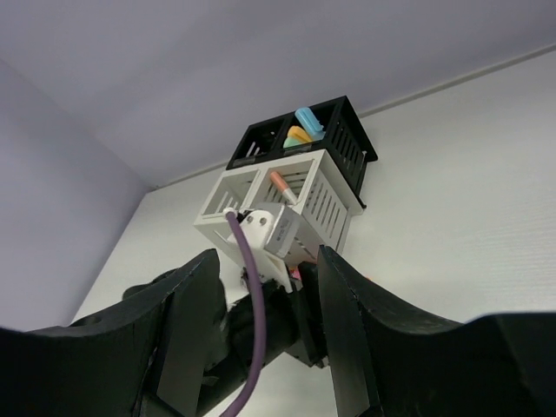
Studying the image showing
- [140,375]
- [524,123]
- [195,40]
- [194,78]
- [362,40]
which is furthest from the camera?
[194,78]

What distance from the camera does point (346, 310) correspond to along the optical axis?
87 mm

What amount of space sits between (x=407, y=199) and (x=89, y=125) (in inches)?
33.02

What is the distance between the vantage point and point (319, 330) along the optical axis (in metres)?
0.306

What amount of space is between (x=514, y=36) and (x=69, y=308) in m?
1.045

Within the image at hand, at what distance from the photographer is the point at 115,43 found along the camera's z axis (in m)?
0.704

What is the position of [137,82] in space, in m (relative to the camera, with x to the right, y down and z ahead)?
(-0.320, -0.290, 0.767)

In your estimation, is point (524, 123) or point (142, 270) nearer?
point (524, 123)

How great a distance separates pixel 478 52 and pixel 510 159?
0.253 metres

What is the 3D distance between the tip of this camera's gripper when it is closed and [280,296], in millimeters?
157

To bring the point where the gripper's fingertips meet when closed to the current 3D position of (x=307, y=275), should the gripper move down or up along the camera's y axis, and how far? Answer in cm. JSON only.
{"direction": "down", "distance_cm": 3.7}

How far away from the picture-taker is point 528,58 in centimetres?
53.9

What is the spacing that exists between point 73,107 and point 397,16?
0.787 m

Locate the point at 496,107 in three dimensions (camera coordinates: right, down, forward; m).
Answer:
(0.316, -0.151, 0.495)

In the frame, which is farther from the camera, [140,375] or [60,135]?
[60,135]

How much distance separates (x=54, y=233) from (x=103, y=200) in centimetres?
15.5

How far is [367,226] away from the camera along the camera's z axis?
1.591 feet

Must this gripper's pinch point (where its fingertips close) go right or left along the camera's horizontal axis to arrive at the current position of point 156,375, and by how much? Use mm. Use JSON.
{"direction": "left", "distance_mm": 22}

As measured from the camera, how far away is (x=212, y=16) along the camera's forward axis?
0.622 metres

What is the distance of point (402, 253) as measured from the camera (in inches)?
16.88

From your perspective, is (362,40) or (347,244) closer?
(347,244)

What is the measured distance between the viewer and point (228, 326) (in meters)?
0.240

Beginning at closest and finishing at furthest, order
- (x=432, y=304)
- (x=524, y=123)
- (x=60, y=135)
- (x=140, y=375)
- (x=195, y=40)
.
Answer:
(x=140, y=375), (x=432, y=304), (x=524, y=123), (x=195, y=40), (x=60, y=135)

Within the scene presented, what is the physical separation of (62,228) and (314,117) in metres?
0.688

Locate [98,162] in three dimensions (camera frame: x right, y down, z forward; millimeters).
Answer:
(-497, -134, 936)

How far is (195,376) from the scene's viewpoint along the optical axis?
0.345 feet

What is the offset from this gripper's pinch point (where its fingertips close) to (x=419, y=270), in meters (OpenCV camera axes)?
(0.169, 0.051, 0.252)
